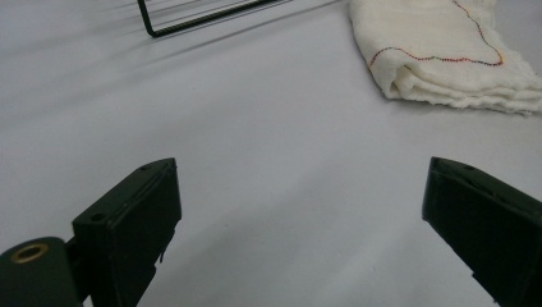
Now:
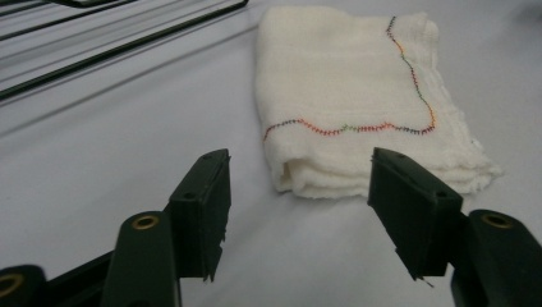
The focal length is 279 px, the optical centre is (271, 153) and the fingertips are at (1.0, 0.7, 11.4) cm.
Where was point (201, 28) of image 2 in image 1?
out of view
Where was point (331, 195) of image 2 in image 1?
[430, 99]
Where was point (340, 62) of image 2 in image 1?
[420, 16]
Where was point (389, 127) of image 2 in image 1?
[466, 60]
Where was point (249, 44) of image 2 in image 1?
[340, 9]
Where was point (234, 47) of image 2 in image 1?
[329, 11]
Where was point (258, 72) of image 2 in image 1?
[357, 22]
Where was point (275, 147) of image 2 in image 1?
[386, 61]
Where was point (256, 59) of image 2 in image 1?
[351, 16]
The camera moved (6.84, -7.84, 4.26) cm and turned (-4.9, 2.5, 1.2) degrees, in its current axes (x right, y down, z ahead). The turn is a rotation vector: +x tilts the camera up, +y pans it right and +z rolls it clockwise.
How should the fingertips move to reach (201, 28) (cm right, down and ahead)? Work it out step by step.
Same point in image 1: out of view, so can't triangulate
Depth by eye ≈ 21.5 cm
Right of the camera = (x - centre x) · depth / focal length = (201 - 271) · 21.5 / 279 = -5.4 cm
Down from the camera = (y - centre y) · depth / focal length = (28 - 153) · 21.5 / 279 = -9.6 cm
Offset = (right, down, depth) - fingertips = (-5.4, -9.6, 21.5) - (1.0, 0.7, 11.4) = (-6.4, -10.3, 10.1) cm
Is that point where the fingertips would close? no
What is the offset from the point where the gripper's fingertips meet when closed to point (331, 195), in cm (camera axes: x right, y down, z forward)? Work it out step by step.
Same point in image 1: (430, 99)
Lens distortion: small
Without the rotation = (430, 99) rotated by (4.9, -2.5, -1.2) degrees = (416, 72)
Disparity in y = 72 - 195 = -123 px
Pixels from centre = 72 - 153 = -81 px
Depth = (focal length · move down - pixels from centre · move ahead) / disparity = (279 · (-7.84) - (-81) · 4.26) / (-123) = (-2187.36 - (-345.06)) / (-123) = -1842.3 / (-123) = 15.0 cm
Right of the camera = (x - centre x) · depth / focal length = (331 - 271) · 15.0 / 279 = 3.2 cm
Down from the camera = (y - centre y) · depth / focal length = (195 - 153) · 15.0 / 279 = 2.3 cm
Offset = (right, down, depth) - fingertips = (3.2, 2.3, 15.0) - (1.0, 0.7, 11.4) = (2.2, 1.6, 3.6) cm
Is that point where the fingertips would close? no
